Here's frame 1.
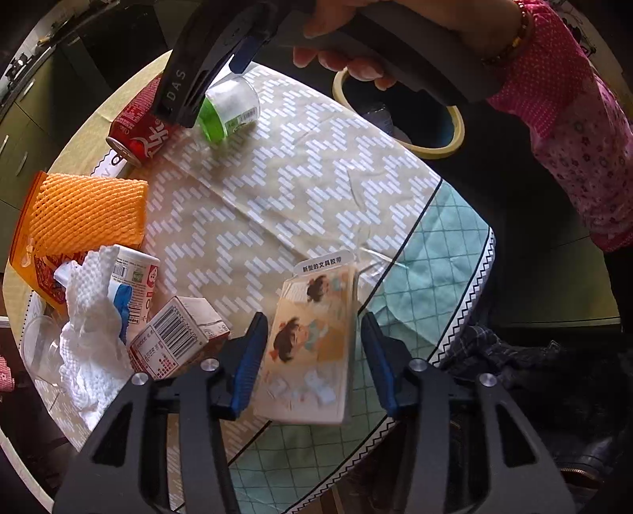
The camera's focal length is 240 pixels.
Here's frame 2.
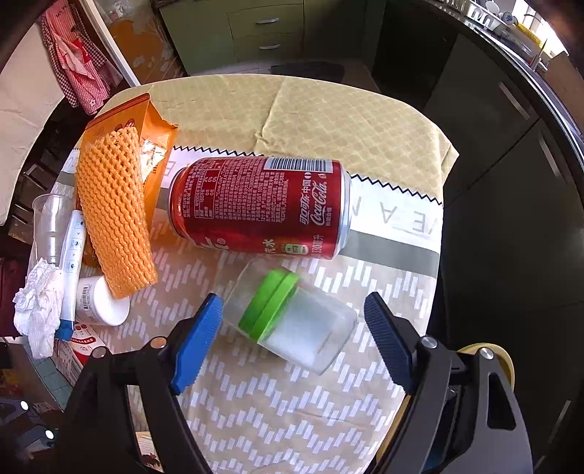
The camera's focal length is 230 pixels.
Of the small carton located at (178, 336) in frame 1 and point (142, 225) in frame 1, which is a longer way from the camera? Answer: point (142, 225) in frame 1
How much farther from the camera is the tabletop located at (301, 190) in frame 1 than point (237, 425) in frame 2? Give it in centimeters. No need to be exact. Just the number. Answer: 6
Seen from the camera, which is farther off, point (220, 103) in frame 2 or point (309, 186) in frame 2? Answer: point (220, 103) in frame 2
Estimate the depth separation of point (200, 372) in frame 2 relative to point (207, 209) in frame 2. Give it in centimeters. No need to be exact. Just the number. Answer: 2
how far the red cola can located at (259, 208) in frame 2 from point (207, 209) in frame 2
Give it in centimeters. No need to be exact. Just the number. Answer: 3
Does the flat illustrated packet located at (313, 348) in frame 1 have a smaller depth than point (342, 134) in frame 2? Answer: Yes
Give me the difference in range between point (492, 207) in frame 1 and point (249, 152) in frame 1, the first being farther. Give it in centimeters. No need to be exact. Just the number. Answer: 76
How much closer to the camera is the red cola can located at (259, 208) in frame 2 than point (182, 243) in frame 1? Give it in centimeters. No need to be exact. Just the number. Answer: 6
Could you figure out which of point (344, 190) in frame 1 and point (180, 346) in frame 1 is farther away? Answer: point (344, 190) in frame 1
